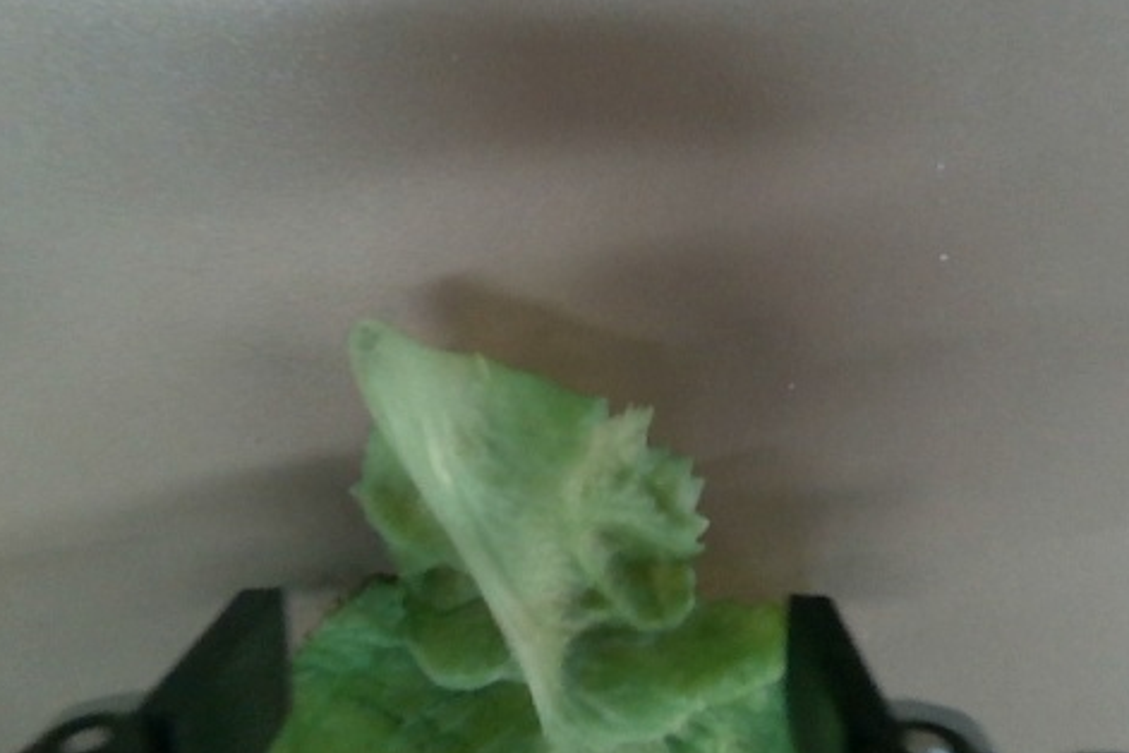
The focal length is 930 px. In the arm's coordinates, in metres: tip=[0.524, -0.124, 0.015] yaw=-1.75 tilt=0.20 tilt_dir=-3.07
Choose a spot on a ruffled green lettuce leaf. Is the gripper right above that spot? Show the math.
Ruffled green lettuce leaf: pixel (530, 526)
Spot straight below the gripper: (543, 624)
Offset right in the image ≈ -0.001 m
Offset up in the image ≈ 0.023 m
Image right, in the arm's axes = (cos(yaw), sin(yaw)) = (cos(-1.75), sin(-1.75)) = (-0.178, -0.984)
Image up, in the arm's axes = (-sin(yaw), cos(yaw)) = (0.984, -0.178)
Move = offset right × image right + offset up × image up = -0.001 × (-0.178, -0.984) + 0.023 × (0.984, -0.178) = (0.023, -0.003) m
Goal = tip + move = (0.524, -0.124) + (0.023, -0.003) = (0.547, -0.127) m
Distance to move = √(0.023² + (-0.003)²) = 0.023 m
Lined up (within 0.02 m)? 0.023 ≥ 0.02, so no
